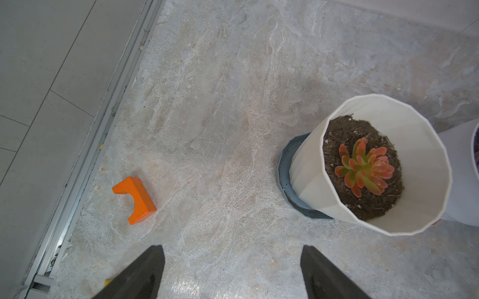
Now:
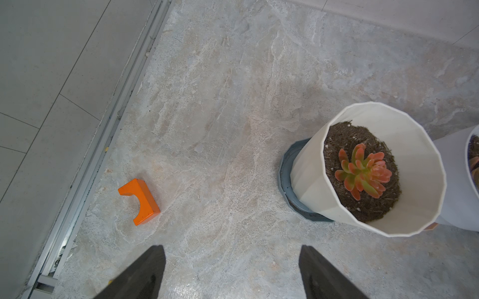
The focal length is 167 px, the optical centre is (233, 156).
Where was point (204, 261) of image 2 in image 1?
[201, 259]
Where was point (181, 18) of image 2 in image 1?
[176, 10]
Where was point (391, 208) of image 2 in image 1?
[393, 205]
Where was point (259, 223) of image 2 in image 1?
[257, 220]
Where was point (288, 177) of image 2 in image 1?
[287, 173]
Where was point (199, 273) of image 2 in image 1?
[197, 271]
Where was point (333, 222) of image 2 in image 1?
[333, 219]
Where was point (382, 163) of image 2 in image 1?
[385, 158]
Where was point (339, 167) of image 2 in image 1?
[339, 163]
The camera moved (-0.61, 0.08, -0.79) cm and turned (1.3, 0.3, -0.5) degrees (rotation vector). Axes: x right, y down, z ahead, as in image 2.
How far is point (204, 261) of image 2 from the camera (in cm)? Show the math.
In image 1: (201, 259)
Lens distortion: small, but non-square pixels can throw off triangulation
Depth ≈ 26.0 cm
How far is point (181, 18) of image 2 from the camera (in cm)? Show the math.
In image 1: (176, 10)
Lens distortion: small, but non-square pixels can throw off triangulation
Depth ≈ 37.0 cm
